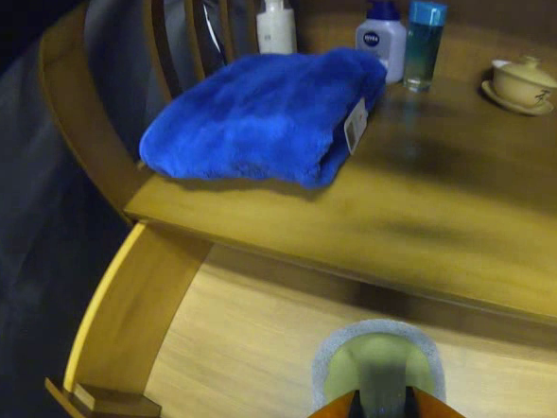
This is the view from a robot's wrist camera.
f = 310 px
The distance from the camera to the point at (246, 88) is 10 inches.
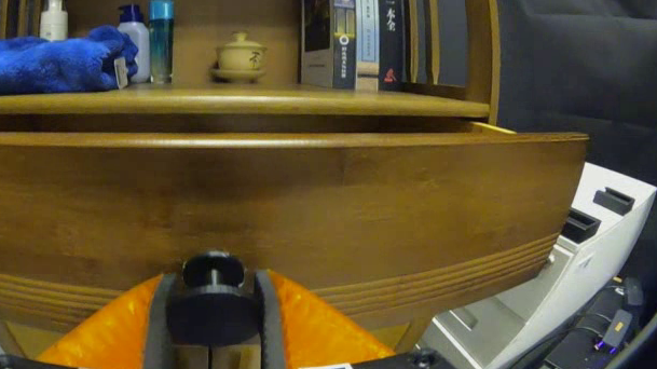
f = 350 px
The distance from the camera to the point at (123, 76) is 13 inches.
